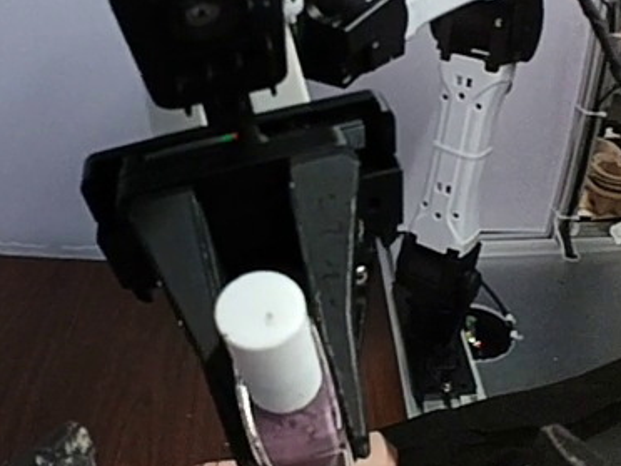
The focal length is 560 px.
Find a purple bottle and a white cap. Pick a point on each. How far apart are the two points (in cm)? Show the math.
Purple bottle: at (289, 410), depth ≈ 10.8 cm
White cap: at (261, 313), depth ≈ 9.3 cm
Difference across the image ≈ 2.5 cm
Depth difference = 10.8 - 9.3 = 1.5 cm
Total distance = √(difference across the image² + depth difference²) = √(2.5² + 1.5²) = 2.9 cm
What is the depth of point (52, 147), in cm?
75.2
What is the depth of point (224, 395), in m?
0.126
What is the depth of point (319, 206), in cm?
14.8
